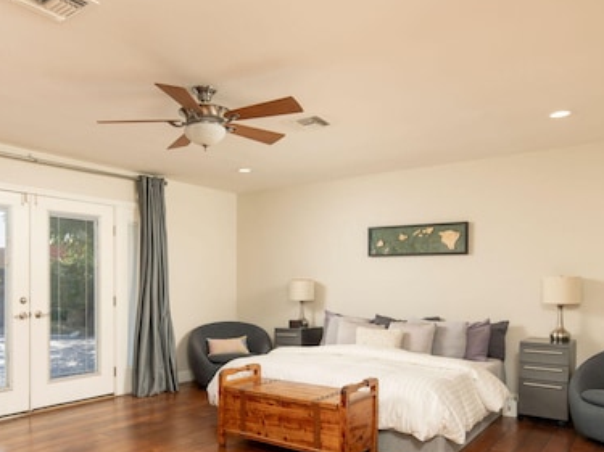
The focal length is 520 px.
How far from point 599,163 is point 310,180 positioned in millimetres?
3148

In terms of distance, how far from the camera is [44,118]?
13.3 feet

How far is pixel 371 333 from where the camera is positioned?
530cm

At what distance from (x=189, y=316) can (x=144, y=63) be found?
4.22 meters

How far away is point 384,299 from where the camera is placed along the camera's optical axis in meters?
6.19

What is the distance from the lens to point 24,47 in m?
2.86

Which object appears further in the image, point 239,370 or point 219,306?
point 219,306

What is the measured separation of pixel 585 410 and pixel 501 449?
0.73 metres

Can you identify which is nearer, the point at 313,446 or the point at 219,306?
the point at 313,446

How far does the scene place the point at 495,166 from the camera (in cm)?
564

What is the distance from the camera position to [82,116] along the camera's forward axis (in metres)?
4.03

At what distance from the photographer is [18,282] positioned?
4.84m

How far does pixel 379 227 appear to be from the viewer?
630 centimetres

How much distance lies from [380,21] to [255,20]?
623 millimetres

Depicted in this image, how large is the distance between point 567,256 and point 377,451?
276 cm

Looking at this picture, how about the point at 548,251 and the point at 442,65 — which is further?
the point at 548,251

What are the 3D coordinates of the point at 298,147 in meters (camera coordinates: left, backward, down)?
(0.04, -5.07, -0.74)

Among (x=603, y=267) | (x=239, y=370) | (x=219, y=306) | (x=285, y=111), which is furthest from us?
(x=219, y=306)

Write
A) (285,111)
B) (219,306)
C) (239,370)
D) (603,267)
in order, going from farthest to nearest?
(219,306) > (603,267) > (239,370) > (285,111)

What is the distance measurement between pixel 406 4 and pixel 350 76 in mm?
864

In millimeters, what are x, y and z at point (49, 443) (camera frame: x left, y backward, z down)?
(2047, -3948, 1755)

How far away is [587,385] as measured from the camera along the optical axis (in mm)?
4463

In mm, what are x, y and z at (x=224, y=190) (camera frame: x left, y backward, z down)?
(1104, -7347, -486)
